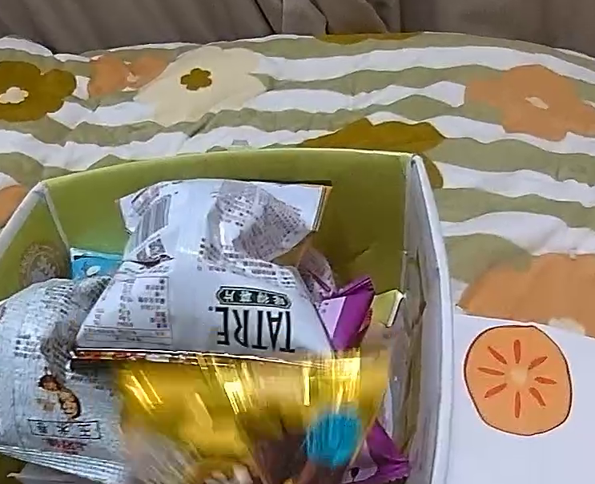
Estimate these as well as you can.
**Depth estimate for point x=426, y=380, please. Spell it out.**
one hundred ninety-five millimetres

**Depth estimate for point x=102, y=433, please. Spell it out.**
one hundred ninety millimetres

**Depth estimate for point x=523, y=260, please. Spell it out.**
six hundred six millimetres

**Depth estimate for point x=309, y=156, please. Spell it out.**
two hundred eighty-six millimetres

